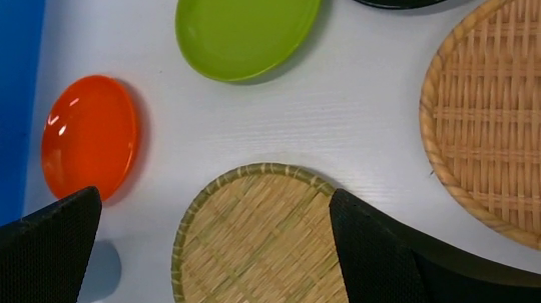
**Question:** To bring the tan woven plate at (258, 289) to the orange plate at (90, 139), is the motion to the right or to the left in the image?
**Answer:** left

**Question:** vertically in the picture, does the tan woven plate at (258, 289) go down or up to reach the orange plate at (90, 139)?
**Answer:** up

